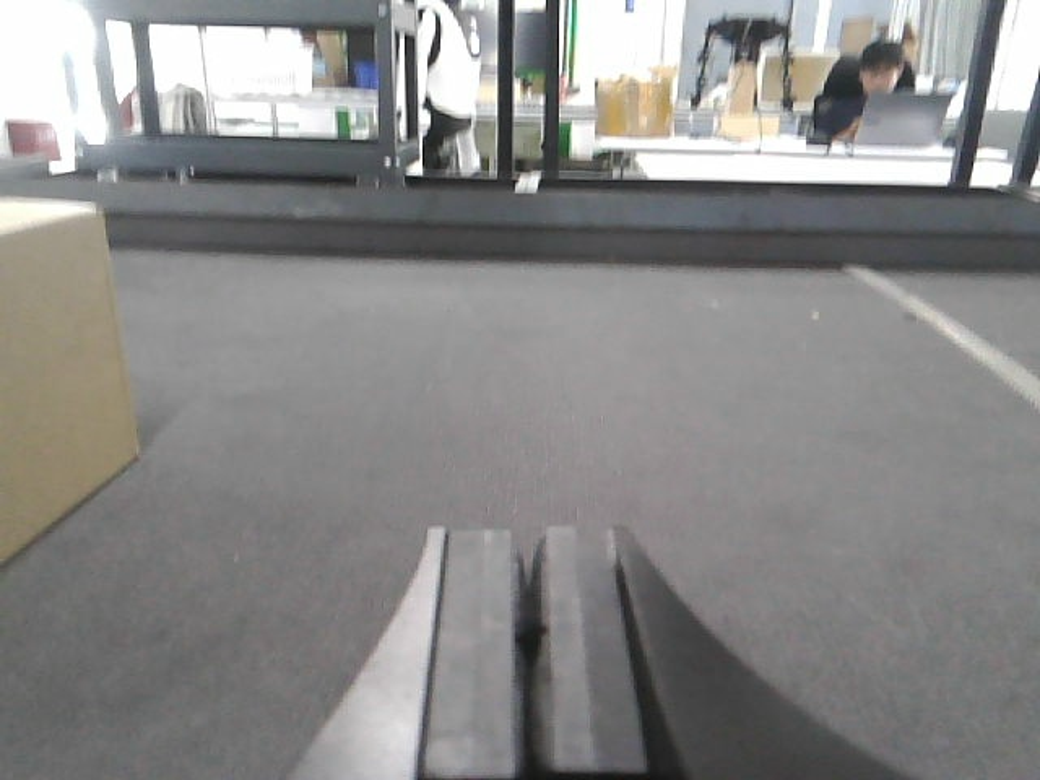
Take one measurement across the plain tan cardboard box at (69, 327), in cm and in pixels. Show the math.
Physical size: about 16.8 cm
Edges: (69, 203), (69, 509)
Size in pixels = 509 - 203 = 306 px
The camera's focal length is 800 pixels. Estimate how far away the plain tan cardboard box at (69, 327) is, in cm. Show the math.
Depth = focal length * physical size / size in pixels = 800 * 16.8 / 306 = 43.9 cm
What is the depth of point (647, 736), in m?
0.076
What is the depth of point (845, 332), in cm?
74.6
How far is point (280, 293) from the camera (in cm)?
84.8
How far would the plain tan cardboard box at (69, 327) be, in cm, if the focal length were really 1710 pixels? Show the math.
Depth = focal length * physical size / size in pixels = 1710 * 16.8 / 306 = 93.9 cm
